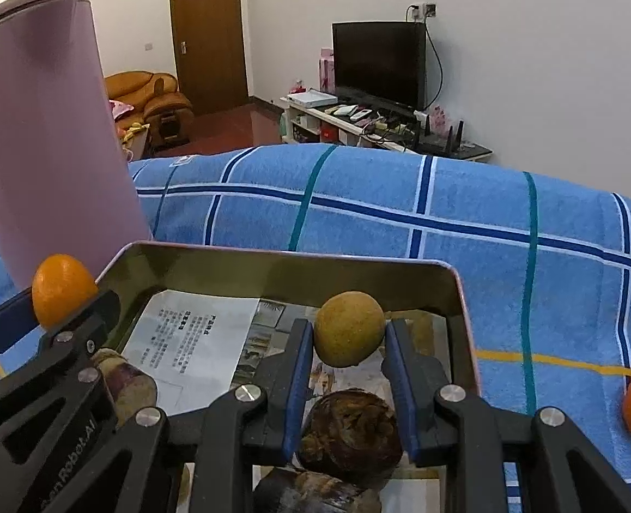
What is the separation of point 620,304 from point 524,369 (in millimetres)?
94

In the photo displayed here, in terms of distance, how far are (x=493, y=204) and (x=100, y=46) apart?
14.104ft

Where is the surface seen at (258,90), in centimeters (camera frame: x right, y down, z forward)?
(-73.6, -199.8, 368.9)

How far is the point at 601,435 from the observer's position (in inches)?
4.25

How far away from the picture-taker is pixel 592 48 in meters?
0.680

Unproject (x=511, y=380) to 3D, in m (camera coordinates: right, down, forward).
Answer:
(0.104, 0.069, 0.150)

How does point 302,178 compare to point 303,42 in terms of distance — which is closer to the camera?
point 302,178

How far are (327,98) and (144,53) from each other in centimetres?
272.2

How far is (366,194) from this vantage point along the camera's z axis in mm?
226

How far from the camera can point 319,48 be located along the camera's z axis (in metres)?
2.226

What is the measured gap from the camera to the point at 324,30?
81.61 inches

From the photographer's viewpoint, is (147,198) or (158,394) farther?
(147,198)

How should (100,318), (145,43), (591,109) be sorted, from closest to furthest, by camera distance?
(100,318), (591,109), (145,43)

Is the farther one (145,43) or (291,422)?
(145,43)

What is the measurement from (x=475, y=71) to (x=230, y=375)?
5.055 ft

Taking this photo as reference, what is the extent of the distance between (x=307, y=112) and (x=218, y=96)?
2.473 meters

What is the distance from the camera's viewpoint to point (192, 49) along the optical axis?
10.753 feet

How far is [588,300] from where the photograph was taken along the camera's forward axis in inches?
6.44

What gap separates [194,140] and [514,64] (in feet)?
9.386

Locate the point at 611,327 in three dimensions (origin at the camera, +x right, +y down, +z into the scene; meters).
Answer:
(0.194, 0.050, 0.154)

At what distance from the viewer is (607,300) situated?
0.158 metres

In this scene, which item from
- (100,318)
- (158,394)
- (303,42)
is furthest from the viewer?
(303,42)

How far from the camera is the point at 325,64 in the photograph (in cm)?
203.1
